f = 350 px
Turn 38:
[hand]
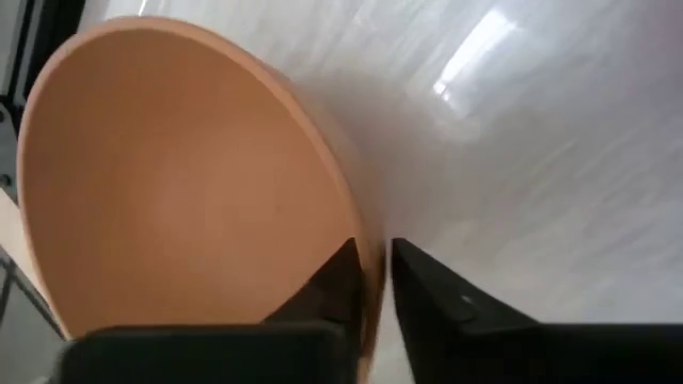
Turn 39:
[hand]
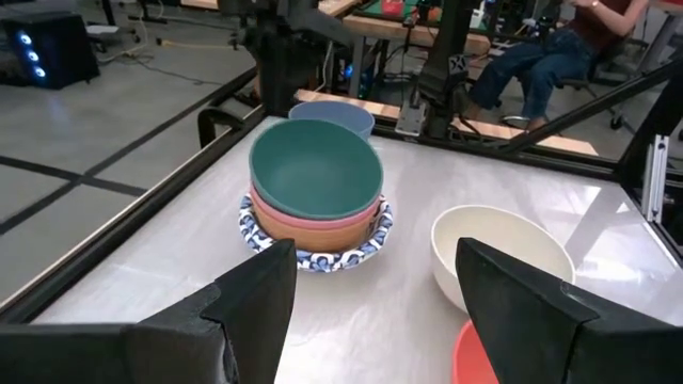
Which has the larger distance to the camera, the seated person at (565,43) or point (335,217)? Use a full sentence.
Comparing the seated person at (565,43) with point (335,217), the object at greater depth is the seated person at (565,43).
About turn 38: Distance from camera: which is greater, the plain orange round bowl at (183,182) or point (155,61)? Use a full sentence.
Between the plain orange round bowl at (183,182) and point (155,61), the more distant from the lens is the plain orange round bowl at (183,182).
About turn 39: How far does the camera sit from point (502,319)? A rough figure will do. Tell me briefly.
The z-distance from the camera to point (502,319) is 3 inches.
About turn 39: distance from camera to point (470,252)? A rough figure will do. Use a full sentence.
Seen from the camera, point (470,252) lies at a depth of 4 inches.
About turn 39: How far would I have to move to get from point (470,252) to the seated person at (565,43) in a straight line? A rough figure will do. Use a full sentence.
Taking depth into account, point (470,252) and the seated person at (565,43) are 97 inches apart.
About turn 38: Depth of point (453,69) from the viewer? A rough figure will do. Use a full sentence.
Relative to the camera, point (453,69) sits at a depth of 6 inches.
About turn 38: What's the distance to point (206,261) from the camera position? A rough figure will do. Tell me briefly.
In camera coordinates, point (206,261) has a depth of 7 inches.
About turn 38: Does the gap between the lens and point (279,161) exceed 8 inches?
no
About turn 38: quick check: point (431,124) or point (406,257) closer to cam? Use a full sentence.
Between point (431,124) and point (406,257), the one more in the foreground is point (406,257).
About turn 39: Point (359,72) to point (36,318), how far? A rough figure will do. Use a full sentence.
A straight line from point (359,72) to point (36,318) would be 88 inches long.
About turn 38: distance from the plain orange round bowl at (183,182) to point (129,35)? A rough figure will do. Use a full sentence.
As the crow flies, the plain orange round bowl at (183,182) to point (129,35) is 3 inches.
